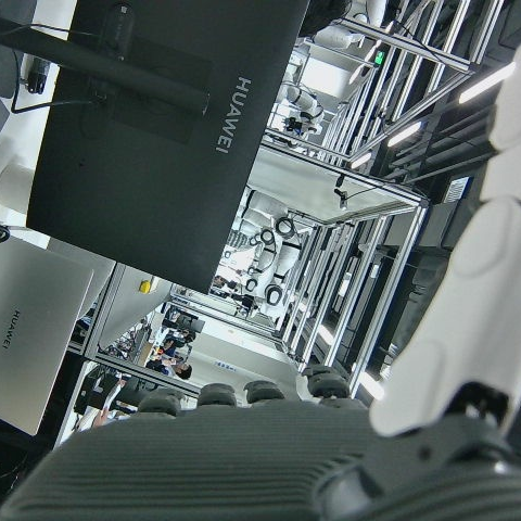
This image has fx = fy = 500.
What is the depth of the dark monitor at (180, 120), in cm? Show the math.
True size ≈ 31.5 cm
Edges: (57, 78), (258, 147)
Apparent size = √((258 - 57)² + (147 - 78)²) = 213 px
Depth = focal length · true size / apparent size = 500 · 31.5 / 213 = 73.9 cm
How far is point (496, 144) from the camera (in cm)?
9.2
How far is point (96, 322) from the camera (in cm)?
223.2
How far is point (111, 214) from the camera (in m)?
0.768
